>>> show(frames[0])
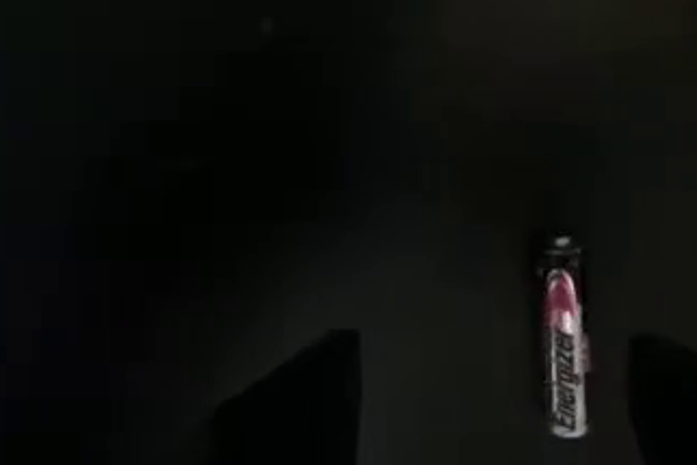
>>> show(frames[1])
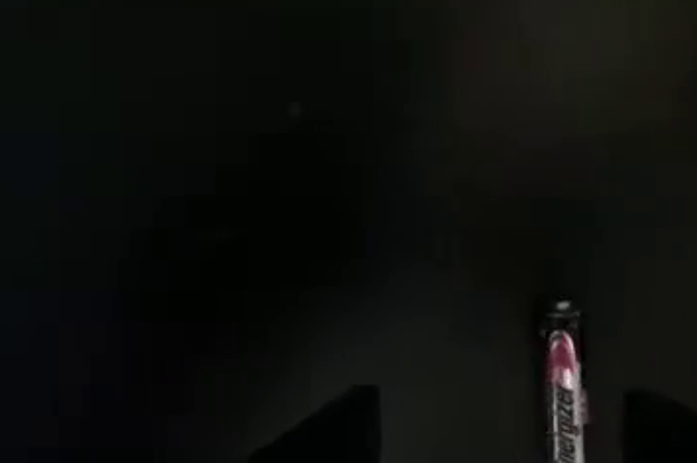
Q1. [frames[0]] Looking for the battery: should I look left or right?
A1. right

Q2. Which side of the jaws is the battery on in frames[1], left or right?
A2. right

